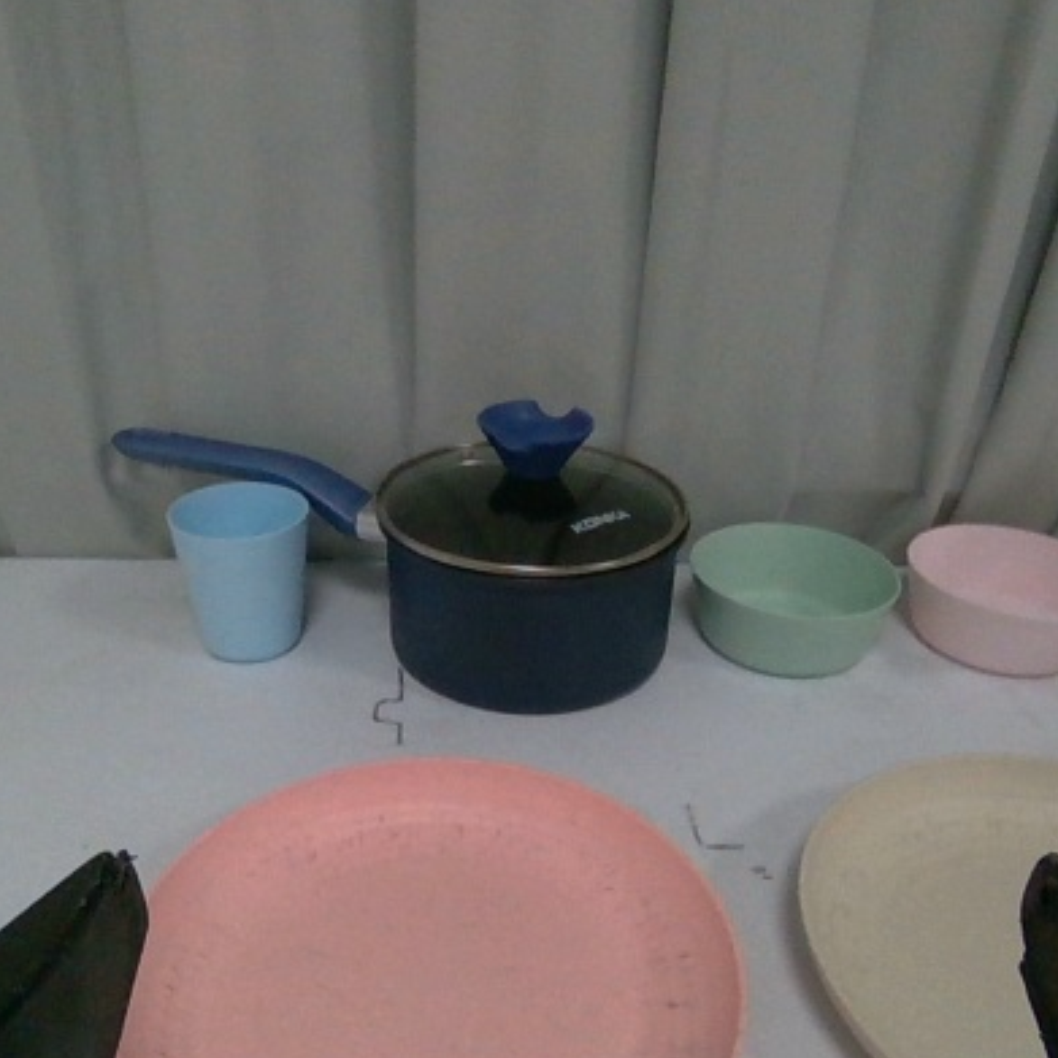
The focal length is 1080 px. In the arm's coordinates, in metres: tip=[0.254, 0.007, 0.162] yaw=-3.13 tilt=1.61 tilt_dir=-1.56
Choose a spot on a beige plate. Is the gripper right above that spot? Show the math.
Beige plate: at (951, 929)
Where the gripper would land: below the image
Offset right in the image ~ 0.198 m
Offset up in the image ~ 0.250 m
Image right, in the arm's axes = (cos(yaw), sin(yaw)) = (cos(-3.13), sin(-3.13)) = (-1.000, -0.012)
Image up, in the arm's axes = (-sin(yaw), cos(yaw)) = (0.012, -1.000)
Move = offset right * image right + offset up * image up = 0.198 * (-1.000, -0.012) + 0.250 * (0.012, -1.000) = (-0.195, -0.252) m
Target = tip + move = (0.254, 0.007) + (-0.195, -0.252) = (0.059, -0.245) m
Length of the move = sqrt((-0.195)**2 + (-0.252)**2) = 0.319 m
Lined up (within 0.02 m)? 0.319 >= 0.02, so no
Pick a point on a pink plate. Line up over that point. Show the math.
Pink plate: at (431, 999)
Where the gripper would land: below the image
Offset right in the image ~ -0.012 m
Offset up in the image ~ 0.216 m
Image right, in the arm's axes = (cos(yaw), sin(yaw)) = (cos(-3.13), sin(-3.13)) = (-1.000, -0.012)
Image up, in the arm's axes = (-sin(yaw), cos(yaw)) = (0.012, -1.000)
Move = offset right * image right + offset up * image up = -0.012 * (-1.000, -0.012) + 0.216 * (0.012, -1.000) = (0.015, -0.216) m
Target = tip + move = (0.254, 0.007) + (0.015, -0.216) = (0.269, -0.209) m
Length of the move = sqrt(0.015**2 + (-0.216)**2) = 0.217 m
Lined up already (within 0.02 m)? 0.217 >= 0.02, so no
